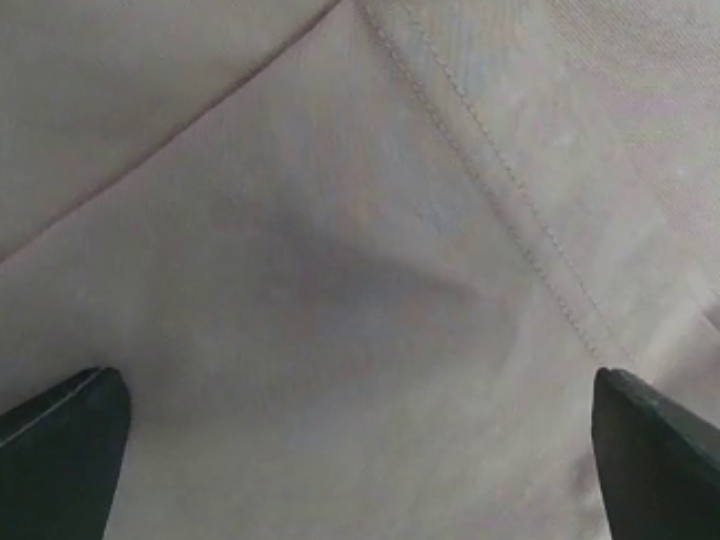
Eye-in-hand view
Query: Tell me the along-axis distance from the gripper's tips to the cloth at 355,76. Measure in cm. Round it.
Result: Something like 4 cm.
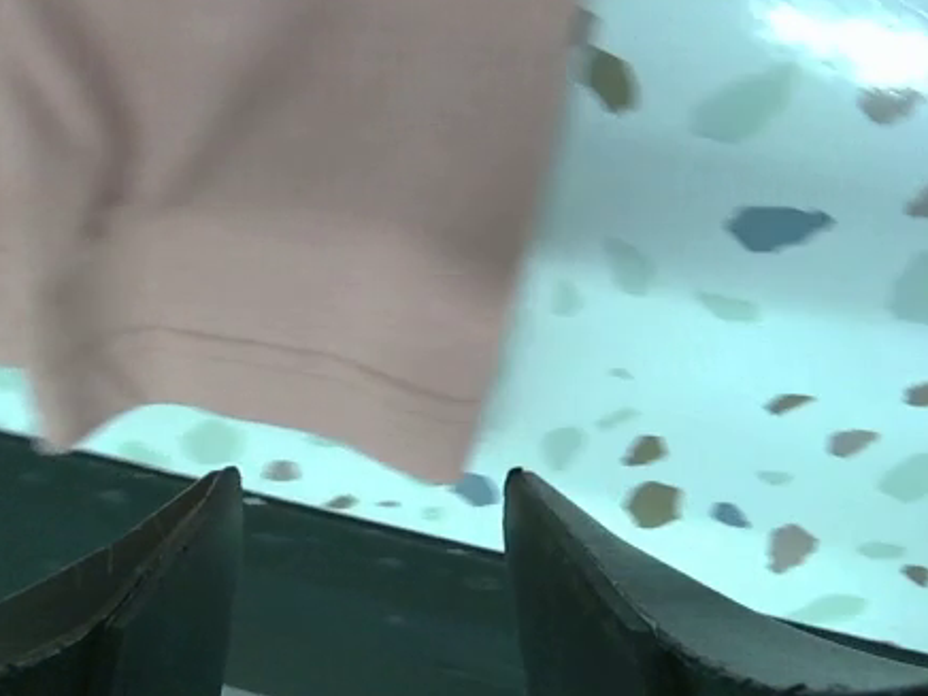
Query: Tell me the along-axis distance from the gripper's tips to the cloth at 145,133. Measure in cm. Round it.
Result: Something like 8 cm.
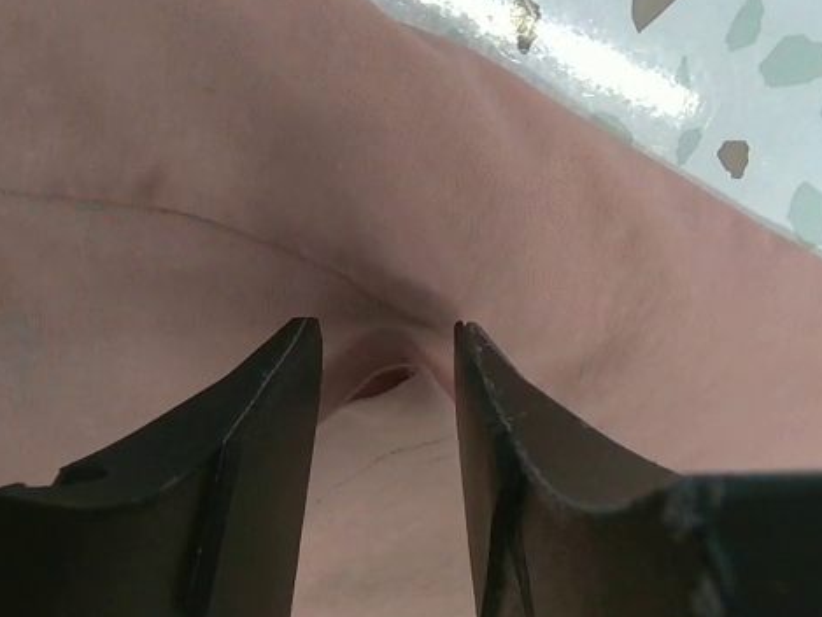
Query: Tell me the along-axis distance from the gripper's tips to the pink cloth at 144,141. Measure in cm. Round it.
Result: Something like 2 cm.
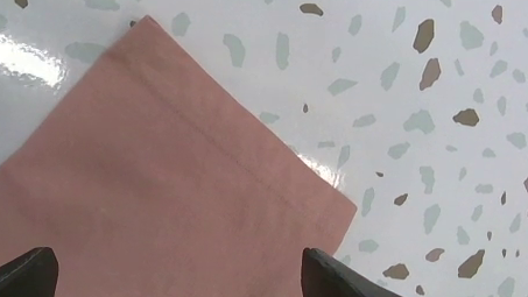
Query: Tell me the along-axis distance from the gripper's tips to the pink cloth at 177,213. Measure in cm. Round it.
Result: Something like 7 cm.
